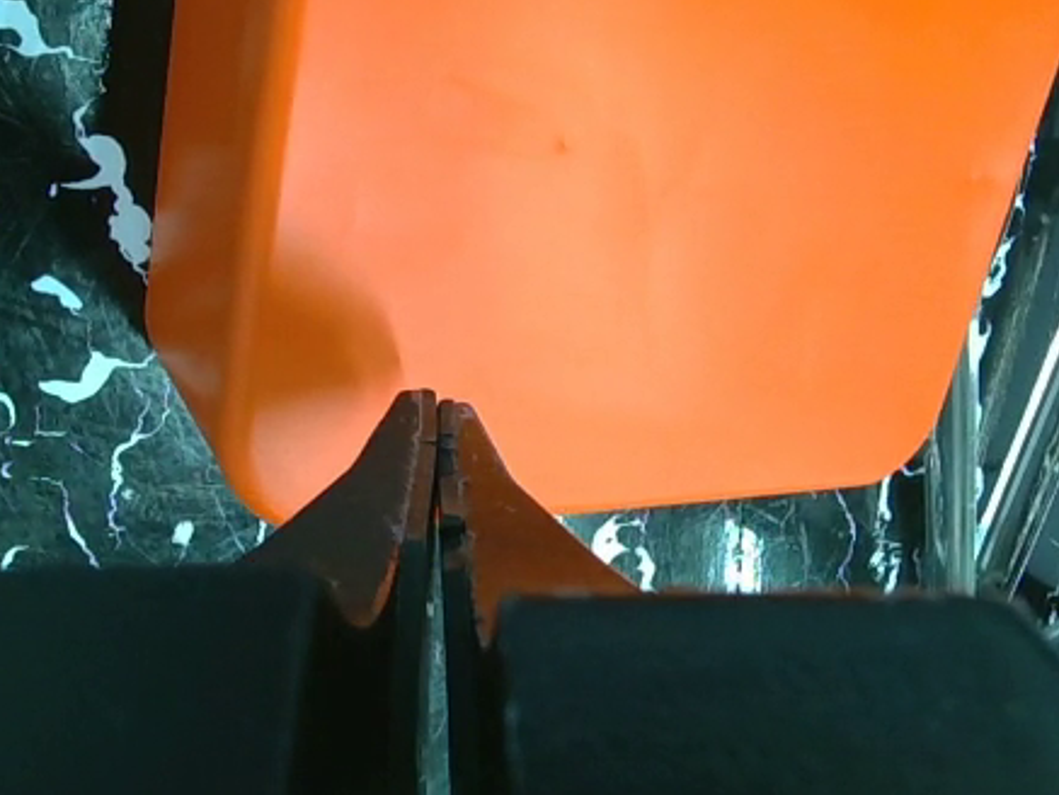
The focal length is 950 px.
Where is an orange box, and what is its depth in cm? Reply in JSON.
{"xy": [619, 47], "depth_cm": 15.9}
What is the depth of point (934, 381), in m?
0.229
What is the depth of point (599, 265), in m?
0.172
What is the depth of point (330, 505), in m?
0.095
